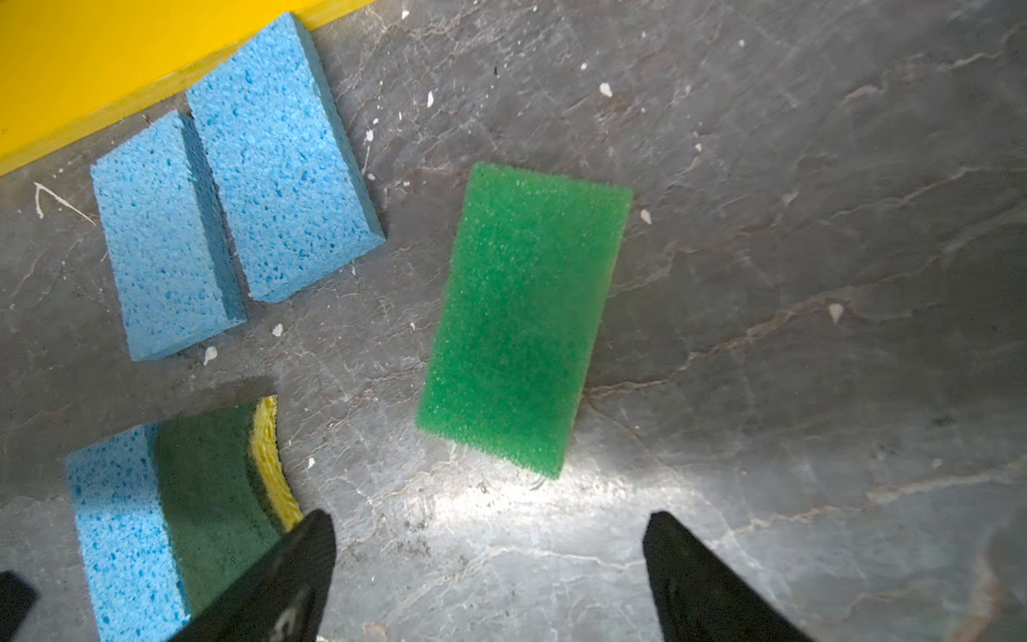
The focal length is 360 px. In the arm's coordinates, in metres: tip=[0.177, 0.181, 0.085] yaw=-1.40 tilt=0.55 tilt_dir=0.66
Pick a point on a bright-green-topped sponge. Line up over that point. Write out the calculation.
Bright-green-topped sponge: pixel (522, 317)
Spot straight below the gripper: (524, 452)
Error right in the image ≈ -0.001 m
Error up in the image ≈ 0.052 m
Image right, in the arm's axes = (cos(yaw), sin(yaw)) = (cos(-1.40), sin(-1.40)) = (0.170, -0.985)
Image up, in the arm's axes = (-sin(yaw), cos(yaw)) = (0.985, 0.170)
Move = error right × image right + error up × image up = -0.001 × (0.170, -0.985) + 0.052 × (0.985, 0.170) = (0.051, 0.010) m
Target = tip + move = (0.177, 0.181) + (0.051, 0.010) = (0.228, 0.191) m
Length of the move = √(0.051² + 0.010²) = 0.052 m
Lined up before moving (within 0.02 m)? 0.052 ≥ 0.02, so no
